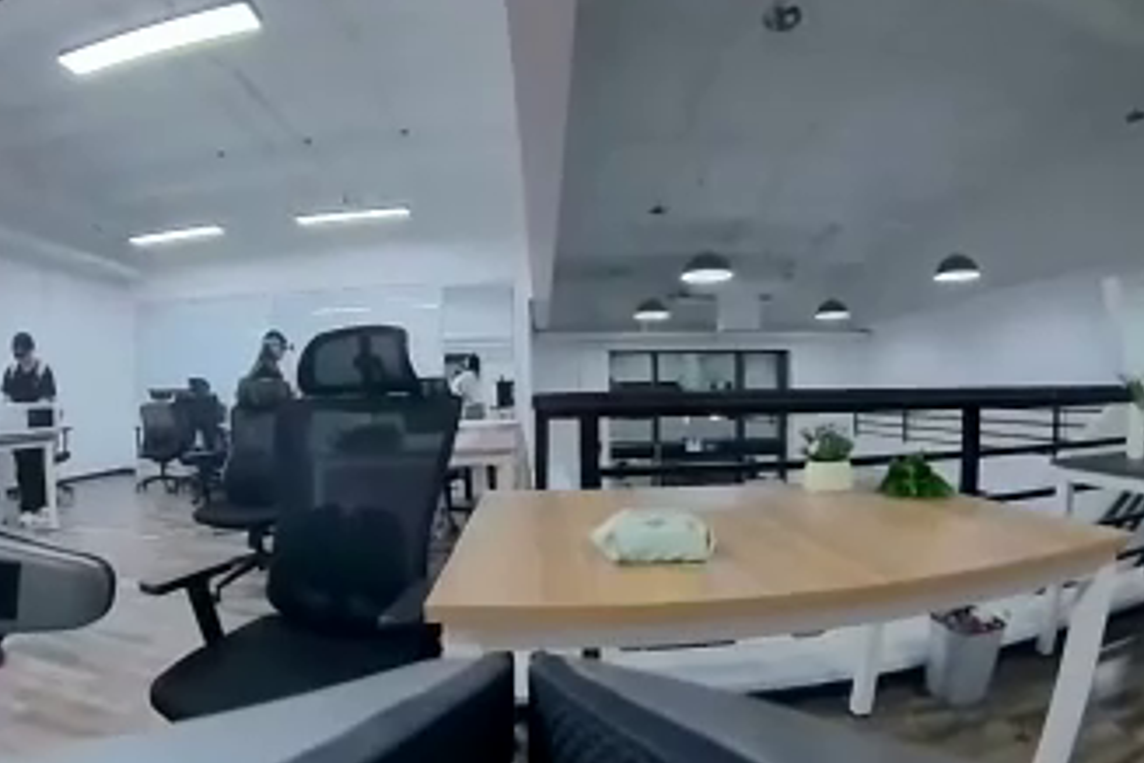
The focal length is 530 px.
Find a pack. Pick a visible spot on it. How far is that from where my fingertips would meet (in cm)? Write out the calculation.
Where the fingertips would meet: at (487, 647), depth ~ 10.7 cm
Pack: at (652, 533), depth ~ 76.9 cm
Ahead = object depth - fingertip depth = 76.9 - 10.7 = 66.2 cm
Right of the fingertips ~ 20.5 cm
Down from the fingertips ~ 14.9 cm
Straight-line distance = sqrt(ahead**2 + right**2 + down**2) = sqrt(66.2**2 + 20.5**2 + 14.9**2) = 70.9 cm
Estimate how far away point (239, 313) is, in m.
5.509
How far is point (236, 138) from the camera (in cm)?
460.9
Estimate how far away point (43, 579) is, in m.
0.128
